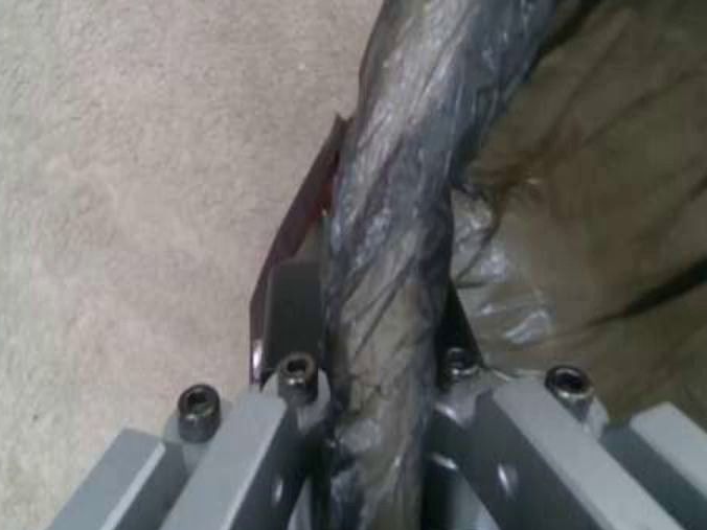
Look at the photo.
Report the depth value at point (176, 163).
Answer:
12.0 inches
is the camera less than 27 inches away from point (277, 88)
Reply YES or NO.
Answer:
YES
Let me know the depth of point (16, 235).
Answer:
10.5 inches
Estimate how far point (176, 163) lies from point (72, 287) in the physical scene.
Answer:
3.2 inches
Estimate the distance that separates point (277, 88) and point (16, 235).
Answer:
6.7 inches
